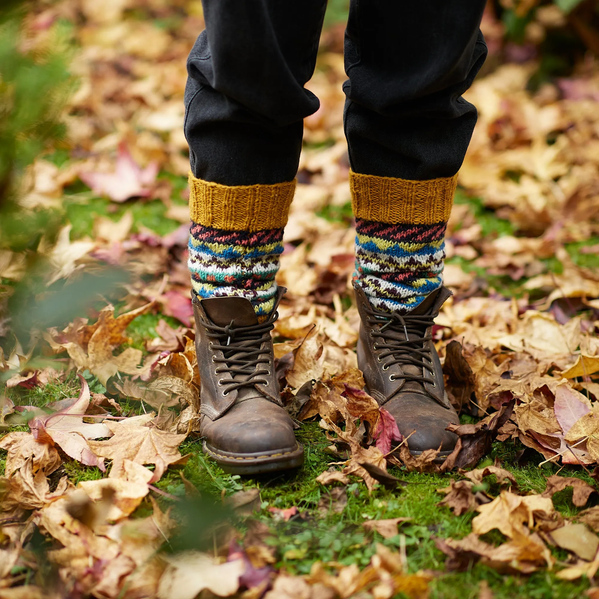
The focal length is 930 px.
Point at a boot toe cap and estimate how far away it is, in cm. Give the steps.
Position in the image: (252, 429)
Edge pixels: (202, 433), (291, 427)
Size in the image = √((291 − 202)² + (433 − 427)²) = 89 px
True size ≈ 9.7 cm
Depth = focal length × true size / size in the image = 930 × 9.7 / 89 = 101.4 cm
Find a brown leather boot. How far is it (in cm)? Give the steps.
Position in the image: (241, 390)
Edge pixels: (221, 298), (257, 472)
Size in the image = √((257 − 221)² + (472 − 298)²) = 178 px
True size ≈ 20.3 cm
Depth = focal length × true size / size in the image = 930 × 20.3 / 178 = 106.1 cm
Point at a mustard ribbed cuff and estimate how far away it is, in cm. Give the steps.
Position in the image: (239, 205)
Edge pixels: (189, 203), (288, 206)
Size in the image = √((288 − 189)² + (206 − 203)²) = 99 px
True size ≈ 11.1 cm
Depth = focal length × true size / size in the image = 930 × 11.1 / 99 = 104.3 cm
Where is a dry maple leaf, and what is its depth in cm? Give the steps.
Position in the image: (497, 556)
Edge pixels: (437, 547), (552, 557)
Size in the image = √((552 − 437)² + (557 − 547)²) = 115 px
True size ≈ 11.1 cm
Depth = focal length × true size / size in the image = 930 × 11.1 / 115 = 89.8 cm
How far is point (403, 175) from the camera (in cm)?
106.3
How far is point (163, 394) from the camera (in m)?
1.119
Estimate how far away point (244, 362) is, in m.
1.071
